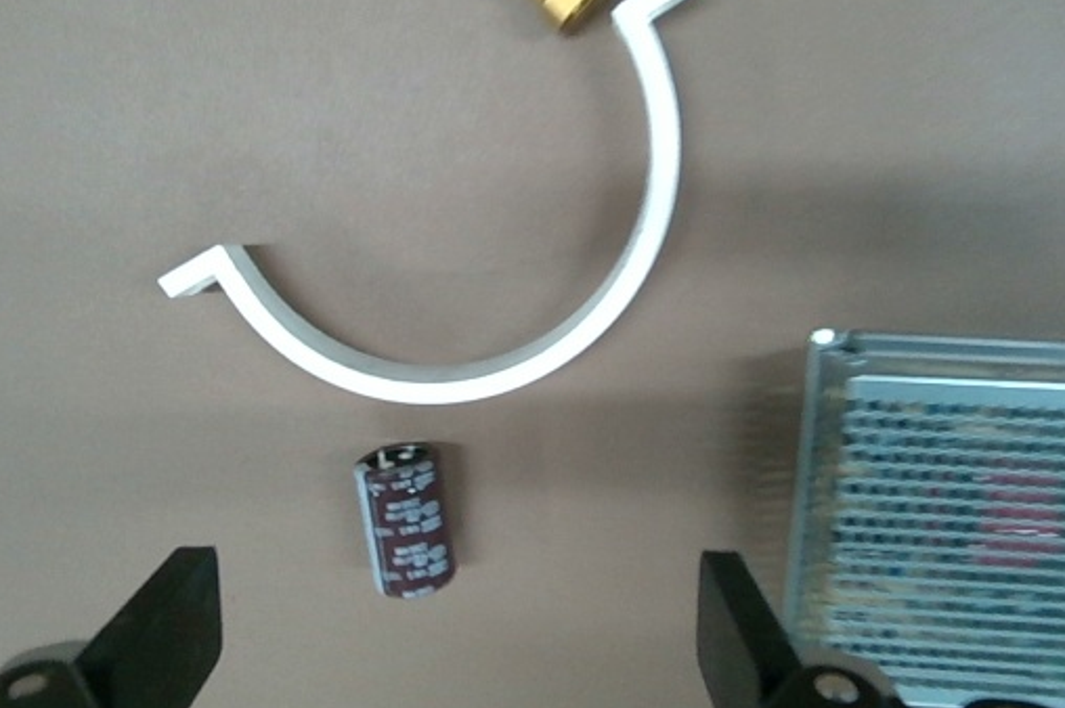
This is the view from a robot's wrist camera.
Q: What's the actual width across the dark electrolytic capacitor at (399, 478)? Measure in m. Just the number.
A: 0.027
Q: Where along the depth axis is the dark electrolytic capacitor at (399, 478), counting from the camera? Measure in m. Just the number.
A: 0.272
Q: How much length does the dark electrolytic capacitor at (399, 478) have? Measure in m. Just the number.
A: 0.052
